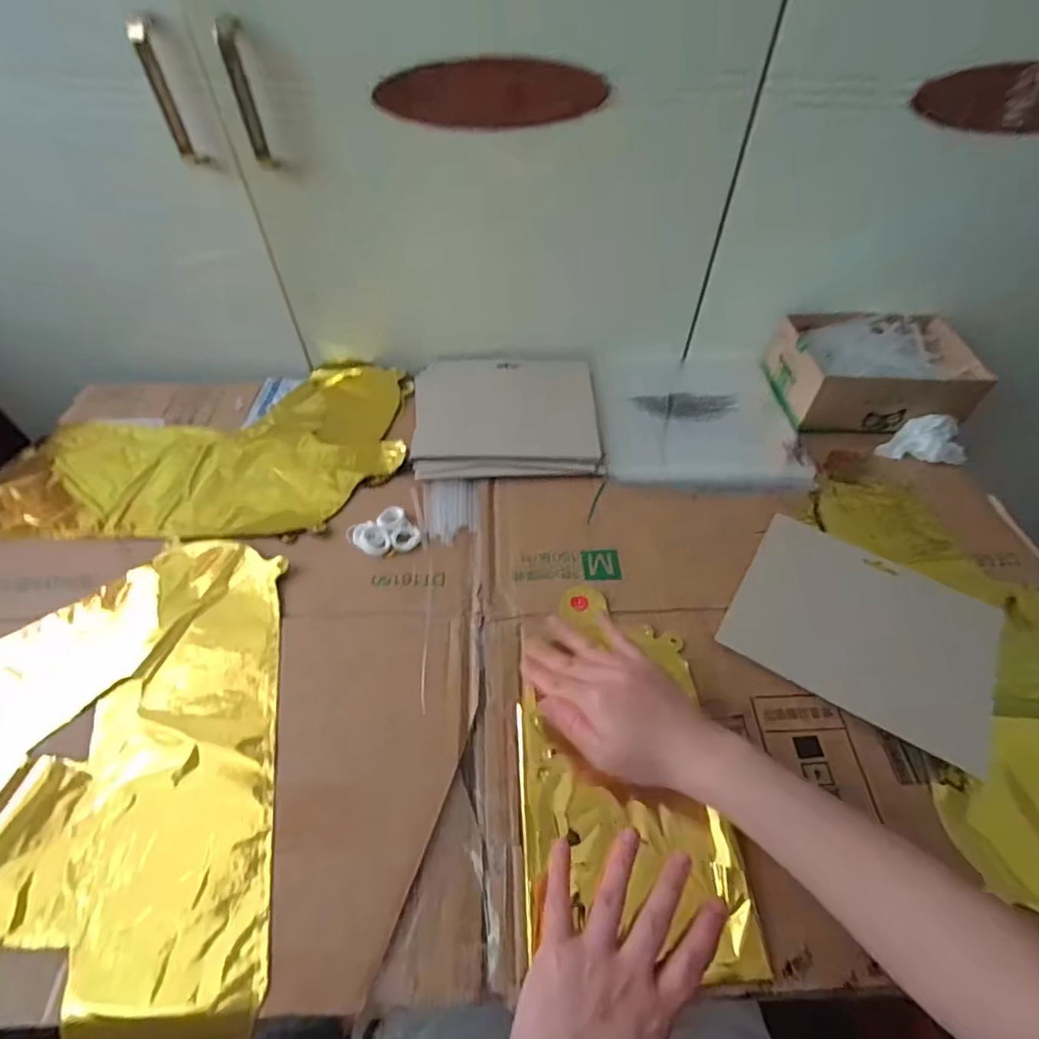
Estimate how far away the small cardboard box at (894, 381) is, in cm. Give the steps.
Edges: (765, 375), (994, 375)
Real span ≈ 26.0 cm
Span in the image = 994 - 765 = 229 px
Focal length ≈ 550 px
Distance = focal length · real span / span in the image = 550 · 26.0 / 229 = 62.4 cm
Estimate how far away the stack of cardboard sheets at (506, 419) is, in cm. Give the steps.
Edges: (415, 420), (597, 415)
Real span ≈ 20.0 cm
Span in the image = √((597 - 415)² + (420 - 415)²) = 182 px
Distance = focal length · real span / span in the image = 550 · 20.0 / 182 = 60.4 cm
